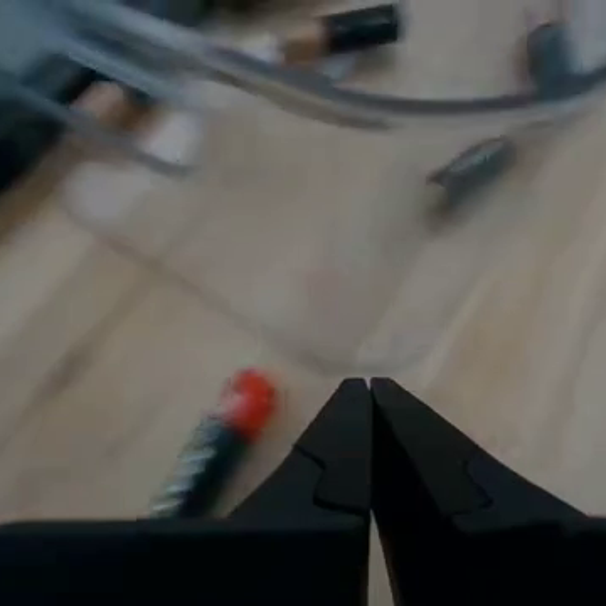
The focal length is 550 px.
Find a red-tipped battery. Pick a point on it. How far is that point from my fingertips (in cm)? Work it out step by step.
Where the fingertips would meet: at (365, 403), depth ≈ 11.0 cm
Red-tipped battery: at (231, 428), depth ≈ 14.2 cm
Forward = object depth − fingertip depth = 14.2 − 11.0 = 3.2 cm
Right of the fingertips ≈ -3.2 cm
Down from the fingertips ≈ 1.2 cm
Straight-line distance = √(forward² + right² + down²) = √(3.2² + (-3.2)² + 1.2²) = 4.7 cm
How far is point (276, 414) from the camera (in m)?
0.149
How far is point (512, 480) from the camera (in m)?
0.065
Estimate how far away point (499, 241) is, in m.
0.176
